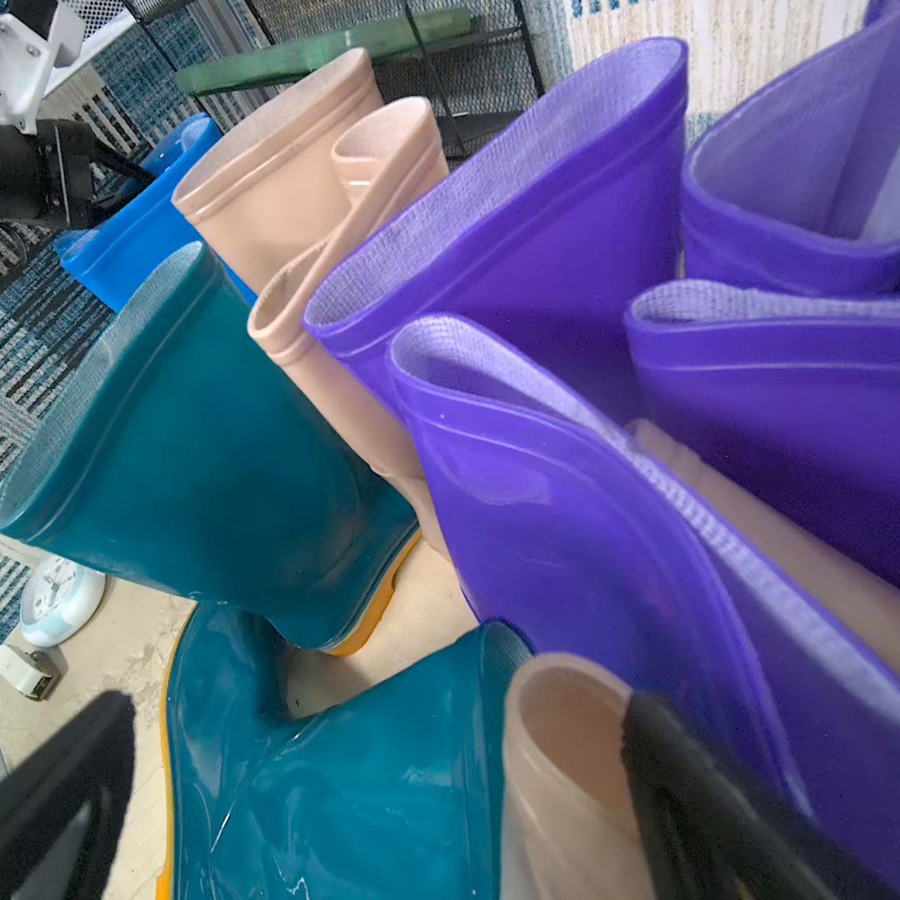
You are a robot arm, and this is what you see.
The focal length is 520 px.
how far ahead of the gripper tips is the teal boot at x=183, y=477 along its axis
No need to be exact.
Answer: 7 inches.
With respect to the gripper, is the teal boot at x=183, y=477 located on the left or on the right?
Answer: Left.
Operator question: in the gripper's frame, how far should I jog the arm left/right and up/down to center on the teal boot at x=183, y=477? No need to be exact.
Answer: 4 inches left, 2 inches down.
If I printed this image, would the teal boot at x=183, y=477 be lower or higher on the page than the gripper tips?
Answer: Higher.
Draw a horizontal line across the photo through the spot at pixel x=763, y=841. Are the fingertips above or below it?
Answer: Above.
